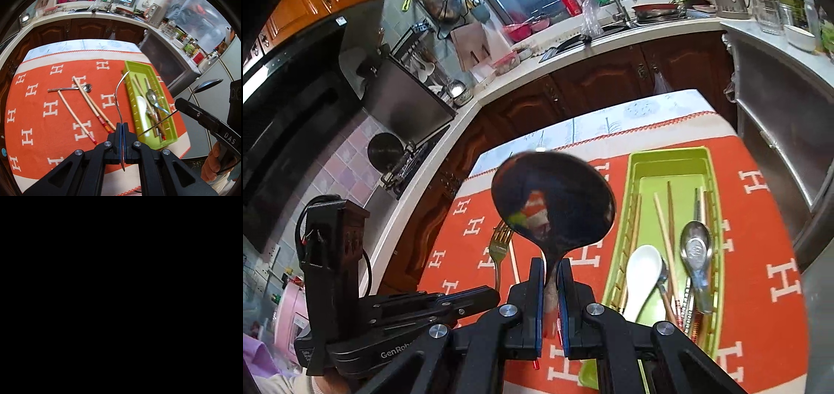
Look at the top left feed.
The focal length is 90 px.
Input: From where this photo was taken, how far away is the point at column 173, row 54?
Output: I'd say 0.565 meters.
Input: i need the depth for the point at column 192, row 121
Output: Around 0.516 meters.
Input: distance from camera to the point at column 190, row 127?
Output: 0.532 meters or so.
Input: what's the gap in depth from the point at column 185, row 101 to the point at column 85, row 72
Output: Roughly 0.183 meters.
